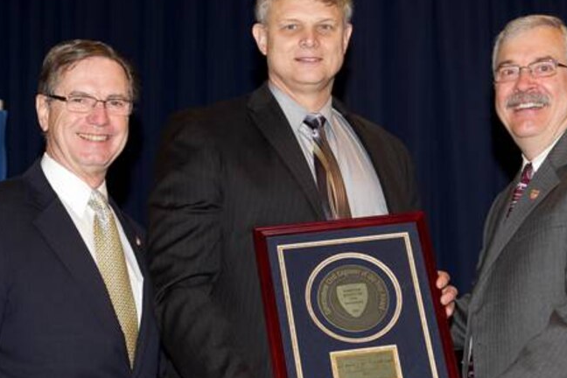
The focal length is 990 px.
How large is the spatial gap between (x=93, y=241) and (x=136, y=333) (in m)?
0.32

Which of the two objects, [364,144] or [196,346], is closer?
[196,346]

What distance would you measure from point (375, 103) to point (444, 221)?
802mm

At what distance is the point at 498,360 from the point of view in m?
2.90

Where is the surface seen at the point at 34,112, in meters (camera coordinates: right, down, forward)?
(-1.58, -0.48, 6.30)

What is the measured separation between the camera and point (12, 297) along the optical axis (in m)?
2.76

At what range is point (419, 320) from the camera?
286cm

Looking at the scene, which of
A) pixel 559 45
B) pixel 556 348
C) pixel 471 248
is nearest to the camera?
pixel 556 348

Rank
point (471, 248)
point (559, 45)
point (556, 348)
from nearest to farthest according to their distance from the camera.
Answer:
1. point (556, 348)
2. point (559, 45)
3. point (471, 248)

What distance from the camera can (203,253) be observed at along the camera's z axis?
2.92m

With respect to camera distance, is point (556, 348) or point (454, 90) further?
point (454, 90)

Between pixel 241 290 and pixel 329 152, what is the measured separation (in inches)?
21.7

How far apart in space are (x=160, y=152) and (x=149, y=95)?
10.1 ft

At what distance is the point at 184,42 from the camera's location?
6180 millimetres

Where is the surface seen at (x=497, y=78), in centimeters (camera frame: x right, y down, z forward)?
(73, -38, 340)

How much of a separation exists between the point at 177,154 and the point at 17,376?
812 mm

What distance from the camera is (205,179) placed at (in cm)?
296

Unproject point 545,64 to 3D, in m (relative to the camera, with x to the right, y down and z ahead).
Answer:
(0.86, -0.41, 3.26)

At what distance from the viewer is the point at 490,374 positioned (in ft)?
9.54

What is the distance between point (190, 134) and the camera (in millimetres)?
3069

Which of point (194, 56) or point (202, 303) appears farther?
point (194, 56)

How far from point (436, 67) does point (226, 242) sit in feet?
10.7

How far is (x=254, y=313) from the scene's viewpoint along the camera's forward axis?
115 inches
